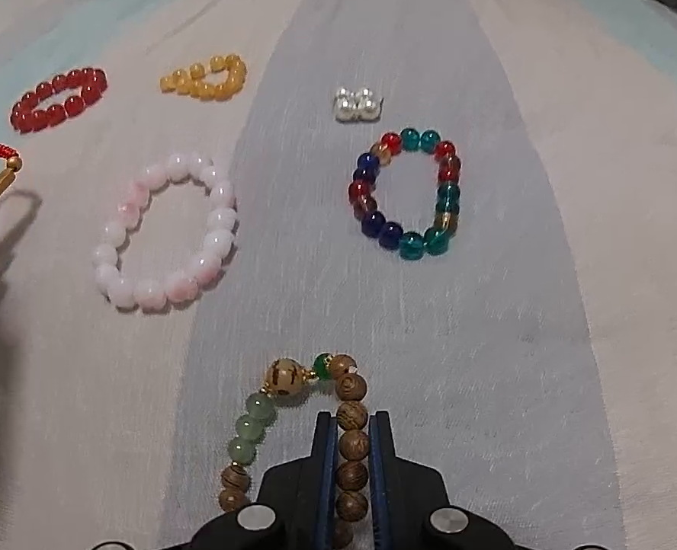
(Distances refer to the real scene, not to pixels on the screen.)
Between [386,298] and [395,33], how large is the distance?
9.22 inches

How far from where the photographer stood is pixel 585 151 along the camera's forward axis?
8.60 inches

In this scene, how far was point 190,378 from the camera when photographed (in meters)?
0.146

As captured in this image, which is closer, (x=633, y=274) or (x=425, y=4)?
(x=633, y=274)

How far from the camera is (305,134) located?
223 mm

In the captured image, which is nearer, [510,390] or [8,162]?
[510,390]

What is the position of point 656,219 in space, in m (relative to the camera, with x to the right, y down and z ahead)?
(0.153, -0.030, 0.188)

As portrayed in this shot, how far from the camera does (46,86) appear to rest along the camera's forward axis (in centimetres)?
27.8

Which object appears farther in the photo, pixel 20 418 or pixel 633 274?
pixel 633 274

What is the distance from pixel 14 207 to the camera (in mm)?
202

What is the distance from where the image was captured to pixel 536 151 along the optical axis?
217mm

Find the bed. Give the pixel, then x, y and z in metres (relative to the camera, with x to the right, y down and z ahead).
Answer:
(612, 312), at (0.105, 0.013, 0.158)

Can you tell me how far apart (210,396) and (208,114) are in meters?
0.161

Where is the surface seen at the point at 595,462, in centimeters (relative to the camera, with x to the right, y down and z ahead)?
(8.2, 5.8, 12.4)

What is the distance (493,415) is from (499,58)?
0.252 m

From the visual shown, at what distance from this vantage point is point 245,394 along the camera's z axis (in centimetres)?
14.3

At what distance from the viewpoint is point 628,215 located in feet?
0.621

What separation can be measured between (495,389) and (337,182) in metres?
0.110
